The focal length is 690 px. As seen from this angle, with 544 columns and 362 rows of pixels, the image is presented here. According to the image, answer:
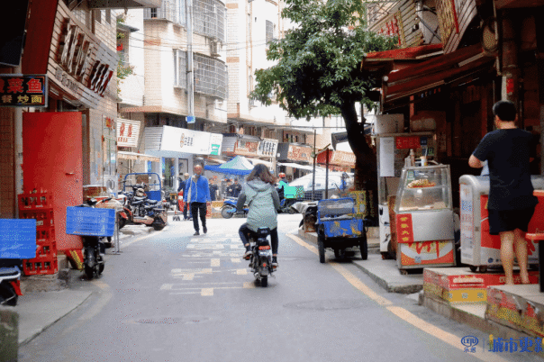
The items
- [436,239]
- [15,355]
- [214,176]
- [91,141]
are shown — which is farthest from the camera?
[214,176]

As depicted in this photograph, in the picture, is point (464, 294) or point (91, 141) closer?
point (464, 294)

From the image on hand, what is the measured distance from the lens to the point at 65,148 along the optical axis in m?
11.6

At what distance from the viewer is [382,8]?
19.4m

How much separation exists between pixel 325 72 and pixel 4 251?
11210mm

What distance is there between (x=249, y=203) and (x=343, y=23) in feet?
31.7

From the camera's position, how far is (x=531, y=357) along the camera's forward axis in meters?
5.47

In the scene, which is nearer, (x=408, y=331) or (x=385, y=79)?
(x=408, y=331)

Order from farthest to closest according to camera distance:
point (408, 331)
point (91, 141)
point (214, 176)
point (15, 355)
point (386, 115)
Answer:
point (214, 176), point (91, 141), point (386, 115), point (408, 331), point (15, 355)

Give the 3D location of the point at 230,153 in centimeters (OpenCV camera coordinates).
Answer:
(-269, -177, 4466)

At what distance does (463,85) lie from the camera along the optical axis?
1394 centimetres

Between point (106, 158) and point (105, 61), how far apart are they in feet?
13.5

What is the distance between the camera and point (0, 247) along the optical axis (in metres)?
8.23

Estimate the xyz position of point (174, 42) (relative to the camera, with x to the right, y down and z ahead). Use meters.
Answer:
(-5.00, -7.08, 35.51)

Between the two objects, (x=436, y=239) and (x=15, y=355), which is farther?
(x=436, y=239)

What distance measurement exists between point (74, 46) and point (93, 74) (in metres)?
2.37

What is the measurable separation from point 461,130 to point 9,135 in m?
9.05

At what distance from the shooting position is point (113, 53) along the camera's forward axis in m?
16.4

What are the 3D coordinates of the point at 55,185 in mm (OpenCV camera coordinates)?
(-3634, 83, 11661)

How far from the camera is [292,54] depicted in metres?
18.2

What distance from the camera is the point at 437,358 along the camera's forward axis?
554cm

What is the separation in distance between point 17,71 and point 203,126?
102ft

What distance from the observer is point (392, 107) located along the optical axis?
1670 cm
